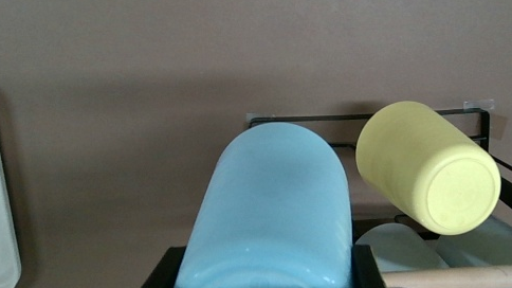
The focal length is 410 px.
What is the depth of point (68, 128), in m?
0.38
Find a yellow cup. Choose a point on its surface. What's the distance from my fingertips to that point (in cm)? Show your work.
Where the fingertips would meet: pixel (270, 263), depth: about 16.4 cm
Yellow cup: pixel (416, 159), depth: about 24.2 cm
Forward = object depth - fingertip depth = 24.2 - 16.4 = 7.8 cm
Right of the fingertips: about 8.1 cm
Down from the fingertips: about -3.2 cm
Straight-line distance = sqrt(forward^2 + right^2 + down^2) = sqrt(7.8^2 + 8.1^2 + (-3.2)^2) = 11.7 cm
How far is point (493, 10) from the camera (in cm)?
38.2
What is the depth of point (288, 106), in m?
0.39
